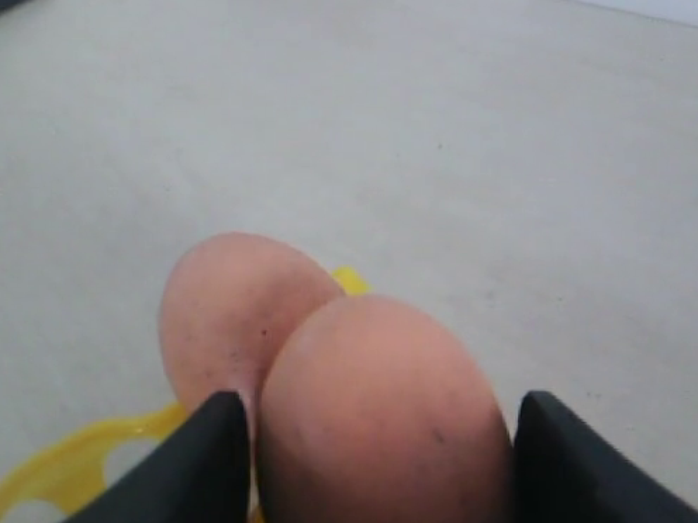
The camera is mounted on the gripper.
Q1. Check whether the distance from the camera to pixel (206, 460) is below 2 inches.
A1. no

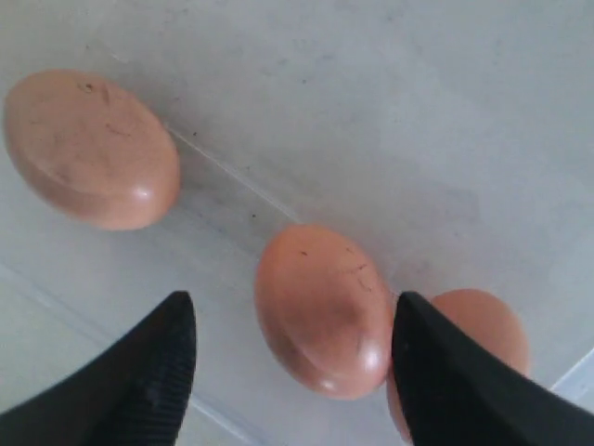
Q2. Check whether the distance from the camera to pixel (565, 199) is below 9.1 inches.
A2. yes

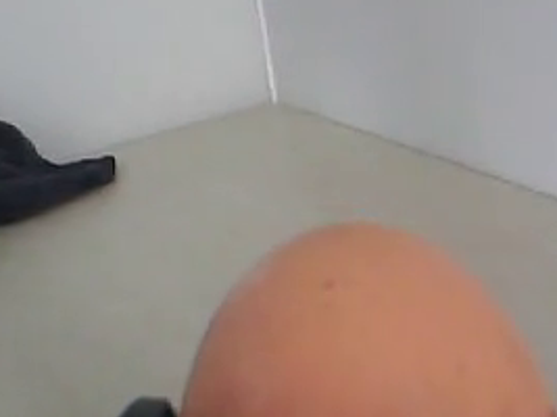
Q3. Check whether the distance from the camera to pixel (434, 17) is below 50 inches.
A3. yes

